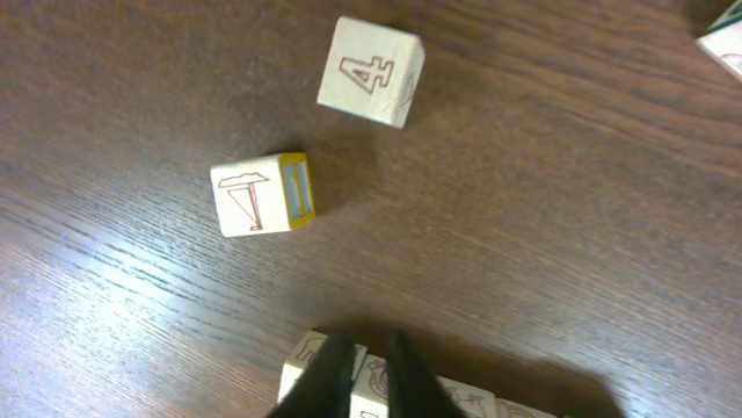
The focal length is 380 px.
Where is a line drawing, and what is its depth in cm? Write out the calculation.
Pixel: (359, 70)
Edges: (341, 62), (389, 80)
Apparent size = √((389 − 341)² + (80 − 62)²) = 51 px
Real size ≈ 1.8 cm
Depth = focal length × real size ÷ apparent size = 380 × 1.8 ÷ 51 = 13.4 cm
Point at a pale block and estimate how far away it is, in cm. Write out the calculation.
Pixel: (377, 52)
Edges: (359, 115), (385, 27)
Apparent size = √((385 − 359)² + (115 − 27)²) = 92 px
Real size ≈ 3.0 cm
Depth = focal length × real size ÷ apparent size = 380 × 3.0 ÷ 92 = 12.4 cm
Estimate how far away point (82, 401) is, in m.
0.230
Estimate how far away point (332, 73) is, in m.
0.133
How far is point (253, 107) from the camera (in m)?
0.174
